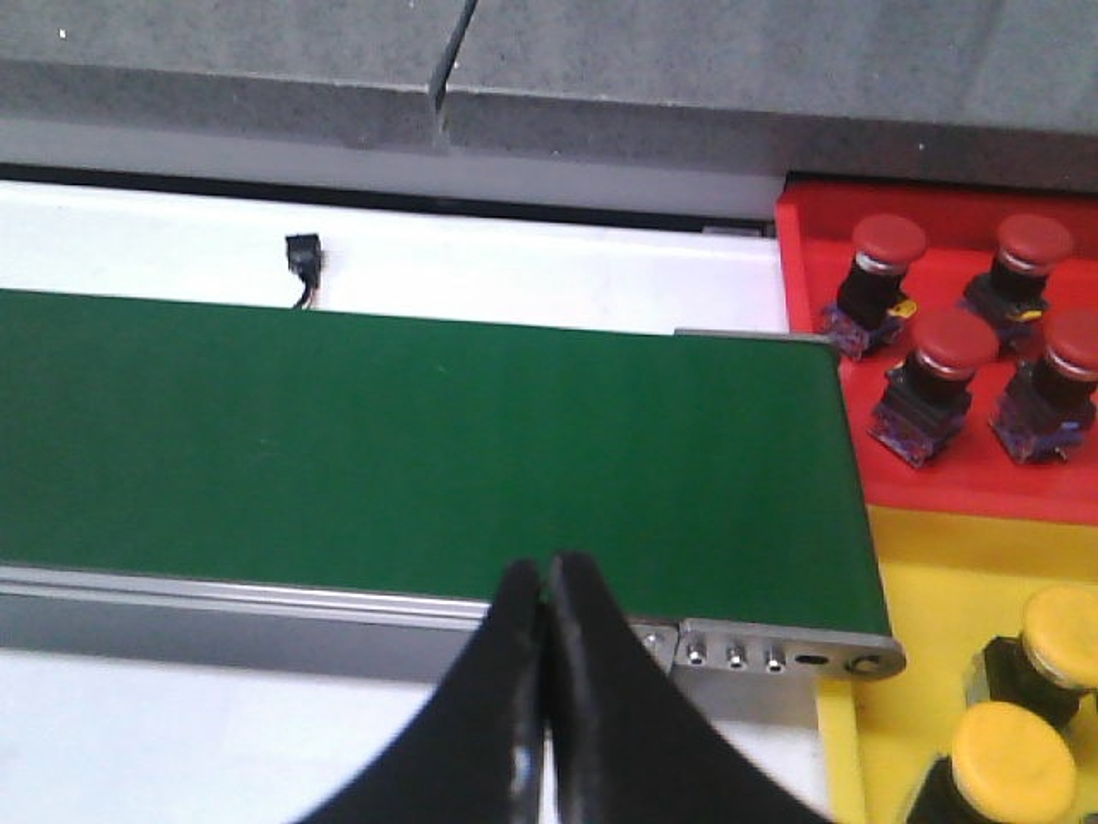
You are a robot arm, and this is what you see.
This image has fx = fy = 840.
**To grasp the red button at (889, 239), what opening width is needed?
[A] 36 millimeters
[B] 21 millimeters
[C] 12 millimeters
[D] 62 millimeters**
[A] 36 millimeters

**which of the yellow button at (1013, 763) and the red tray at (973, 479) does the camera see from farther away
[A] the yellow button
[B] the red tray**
[B] the red tray

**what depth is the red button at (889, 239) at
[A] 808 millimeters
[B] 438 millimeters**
[B] 438 millimeters

